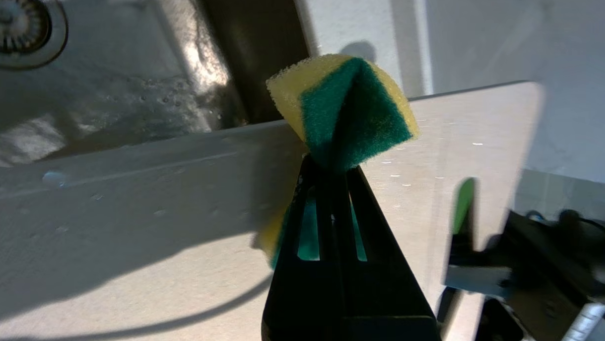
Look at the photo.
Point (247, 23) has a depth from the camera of 49.5 centimeters.
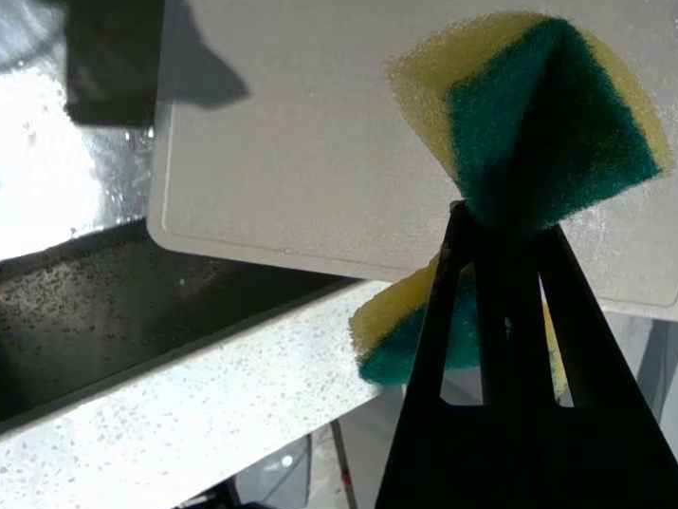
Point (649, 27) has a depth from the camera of 31.0 centimeters.
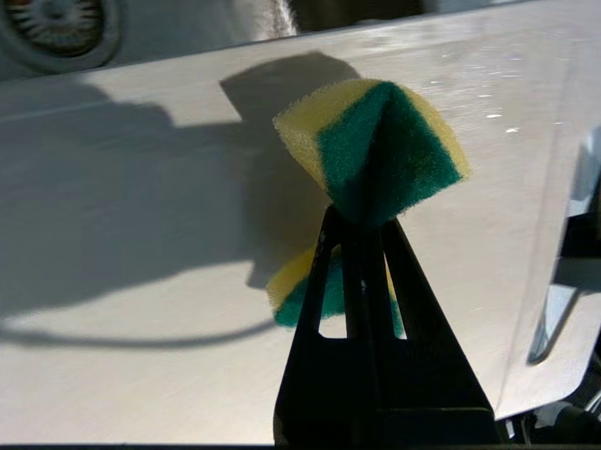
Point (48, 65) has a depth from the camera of 42.9 centimeters.
